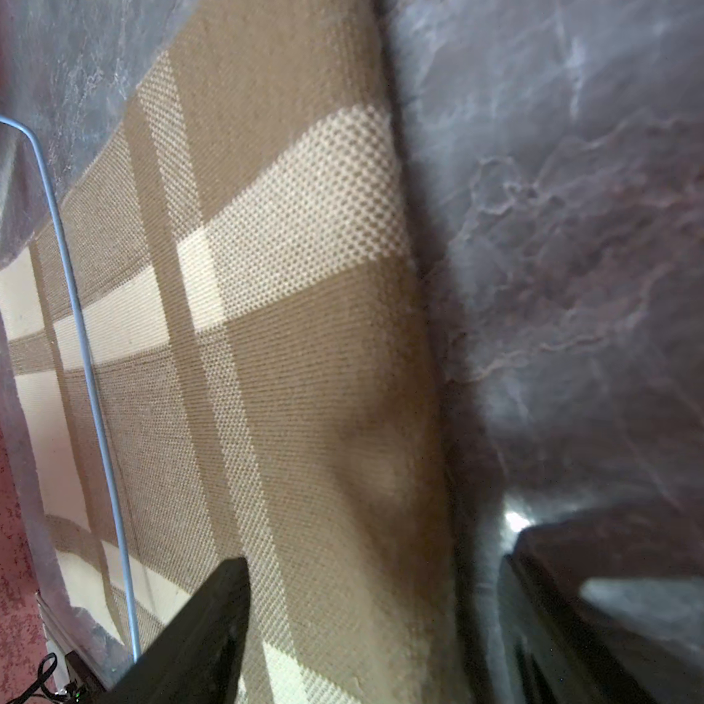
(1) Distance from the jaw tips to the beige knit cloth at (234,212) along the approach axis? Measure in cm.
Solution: 7
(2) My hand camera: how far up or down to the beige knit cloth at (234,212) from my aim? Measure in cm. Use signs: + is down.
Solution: -7
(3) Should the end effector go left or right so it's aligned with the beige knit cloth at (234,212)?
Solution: left
